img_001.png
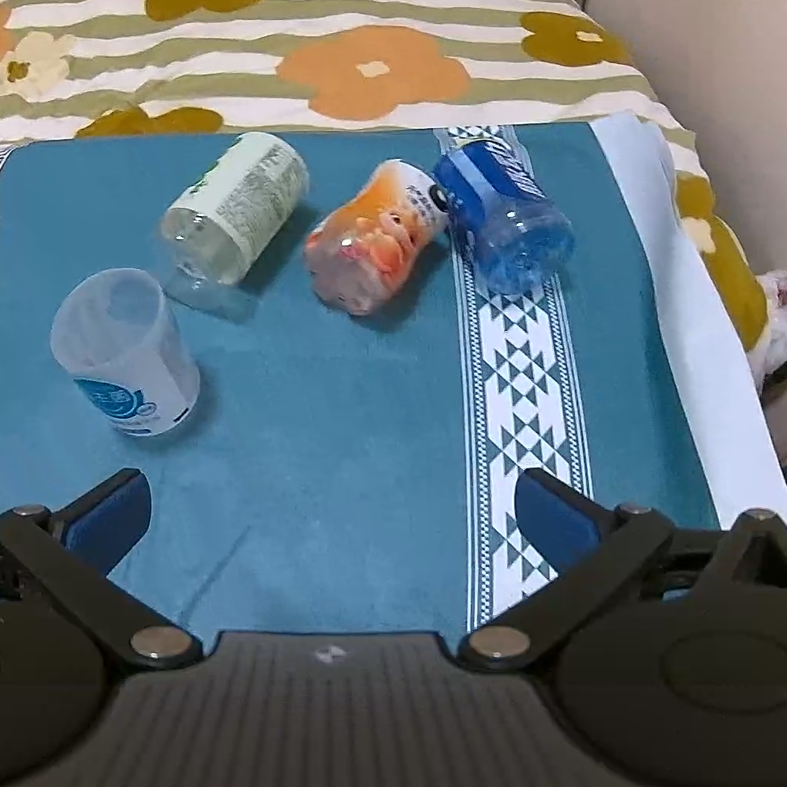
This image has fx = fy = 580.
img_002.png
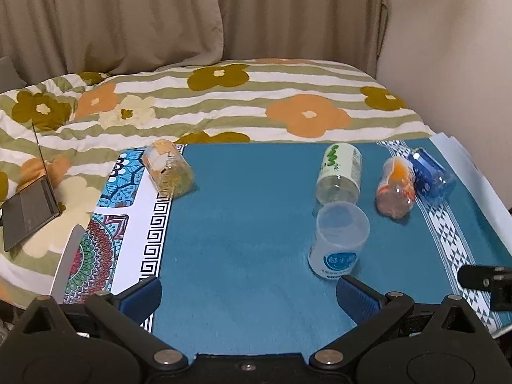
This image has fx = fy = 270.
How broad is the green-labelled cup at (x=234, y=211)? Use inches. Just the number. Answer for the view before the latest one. 2.3
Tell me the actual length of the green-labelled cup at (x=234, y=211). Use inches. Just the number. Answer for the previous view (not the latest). 4.1
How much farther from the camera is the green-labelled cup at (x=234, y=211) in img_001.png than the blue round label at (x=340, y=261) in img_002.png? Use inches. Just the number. 1.9
